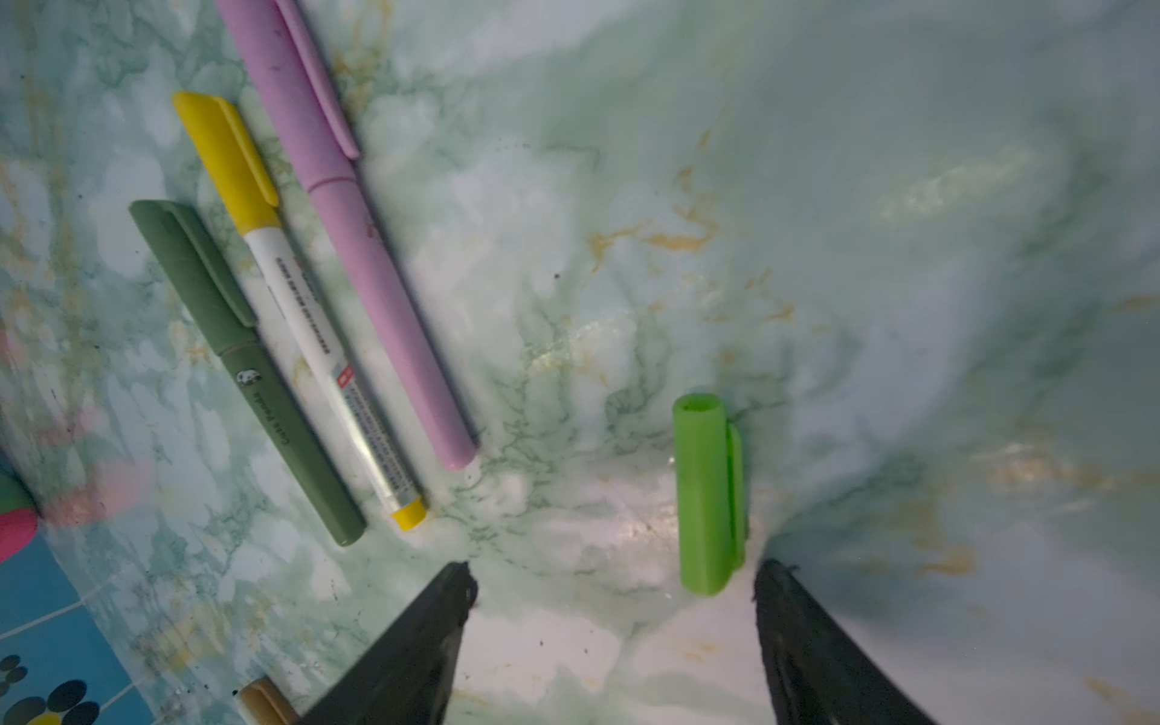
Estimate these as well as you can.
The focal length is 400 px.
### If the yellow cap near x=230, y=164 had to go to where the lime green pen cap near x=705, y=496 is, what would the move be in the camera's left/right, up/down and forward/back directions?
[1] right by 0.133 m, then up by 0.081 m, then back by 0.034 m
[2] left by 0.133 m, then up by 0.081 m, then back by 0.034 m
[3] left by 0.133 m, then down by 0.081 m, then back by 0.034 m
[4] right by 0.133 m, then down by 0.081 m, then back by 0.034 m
4

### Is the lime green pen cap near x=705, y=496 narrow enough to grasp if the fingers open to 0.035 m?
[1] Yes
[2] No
1

